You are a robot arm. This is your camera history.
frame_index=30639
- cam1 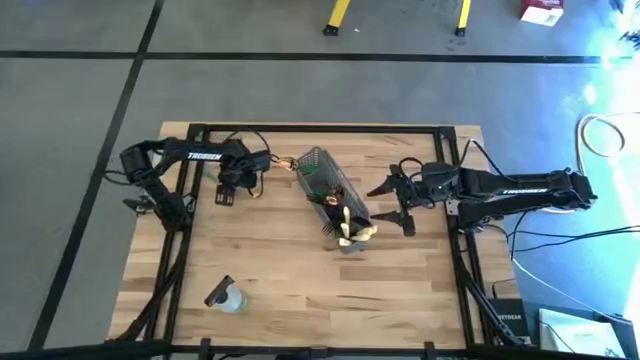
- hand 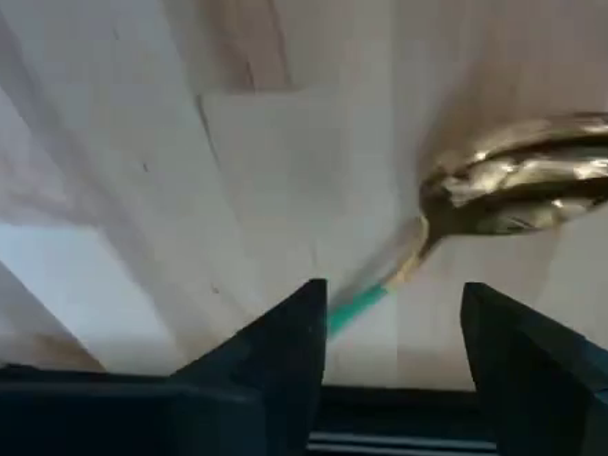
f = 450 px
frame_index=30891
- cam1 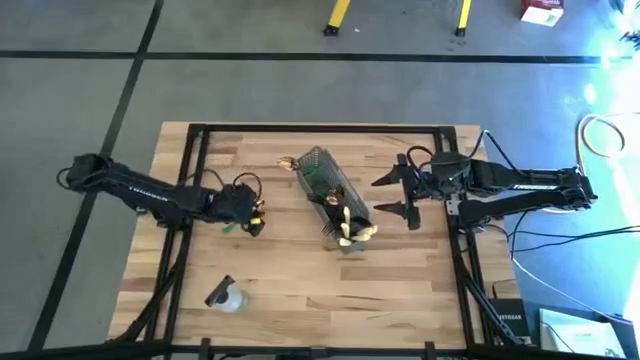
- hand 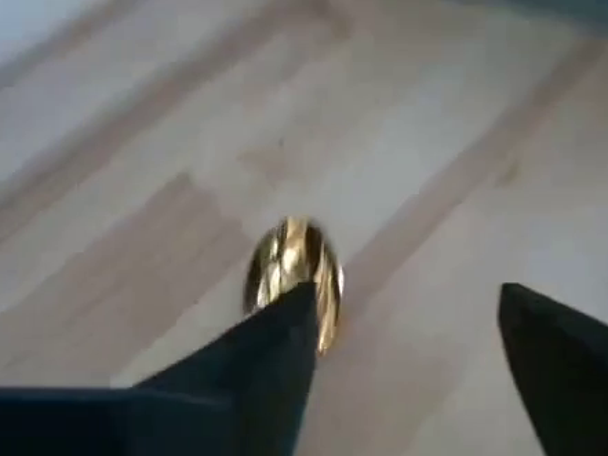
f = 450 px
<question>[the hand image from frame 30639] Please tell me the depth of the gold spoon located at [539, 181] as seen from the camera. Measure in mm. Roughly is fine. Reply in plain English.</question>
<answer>From the lens, the gold spoon located at [539, 181] is about 103 mm away.</answer>
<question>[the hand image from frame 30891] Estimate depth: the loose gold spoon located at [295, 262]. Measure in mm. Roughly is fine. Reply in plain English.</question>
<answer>The photo places the loose gold spoon located at [295, 262] at a depth of 174 mm.</answer>
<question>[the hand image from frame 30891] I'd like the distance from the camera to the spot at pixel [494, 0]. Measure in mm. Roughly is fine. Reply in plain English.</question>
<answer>The camera's distance to the spot at pixel [494, 0] comes out to 227 mm.</answer>
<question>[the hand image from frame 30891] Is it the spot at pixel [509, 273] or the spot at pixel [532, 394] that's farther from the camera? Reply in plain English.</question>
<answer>Given the spot at pixel [509, 273] and the spot at pixel [532, 394], the farther one from the lens is the spot at pixel [509, 273].</answer>
